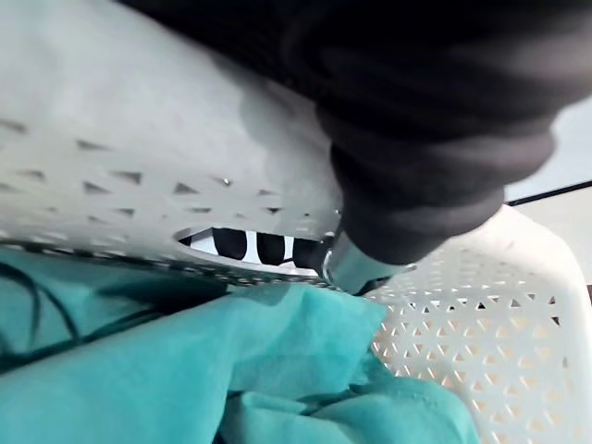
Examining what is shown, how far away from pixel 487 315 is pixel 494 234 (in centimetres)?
9.0

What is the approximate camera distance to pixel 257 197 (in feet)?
0.27

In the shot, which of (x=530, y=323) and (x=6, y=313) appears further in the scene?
(x=530, y=323)

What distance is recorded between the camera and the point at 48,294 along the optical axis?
0.431 ft

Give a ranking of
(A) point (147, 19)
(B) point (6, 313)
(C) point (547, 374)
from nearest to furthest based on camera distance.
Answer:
(A) point (147, 19)
(B) point (6, 313)
(C) point (547, 374)

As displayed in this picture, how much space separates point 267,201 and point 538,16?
6.6 centimetres

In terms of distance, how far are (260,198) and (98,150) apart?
39 millimetres

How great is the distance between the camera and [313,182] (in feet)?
0.24

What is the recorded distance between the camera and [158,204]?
0.278ft

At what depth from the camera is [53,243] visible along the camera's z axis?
0.394 feet

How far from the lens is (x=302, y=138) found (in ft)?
0.21

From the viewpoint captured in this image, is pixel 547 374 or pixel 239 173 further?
pixel 547 374

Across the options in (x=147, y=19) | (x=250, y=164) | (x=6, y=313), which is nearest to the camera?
(x=147, y=19)

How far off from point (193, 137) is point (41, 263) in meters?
0.12

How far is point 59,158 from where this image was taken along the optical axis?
0.212 feet

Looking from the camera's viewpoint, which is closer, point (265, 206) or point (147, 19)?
point (147, 19)

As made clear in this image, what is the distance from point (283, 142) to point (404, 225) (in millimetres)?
36

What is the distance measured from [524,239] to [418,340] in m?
0.11

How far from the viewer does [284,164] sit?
70 mm

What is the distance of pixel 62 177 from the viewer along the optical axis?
72 millimetres

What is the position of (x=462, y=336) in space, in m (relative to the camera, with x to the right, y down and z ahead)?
(0.108, 0.071, 0.189)

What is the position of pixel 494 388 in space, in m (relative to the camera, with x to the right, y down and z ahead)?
(0.122, 0.101, 0.177)

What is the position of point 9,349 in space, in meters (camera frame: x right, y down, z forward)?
(-0.125, 0.050, 0.117)
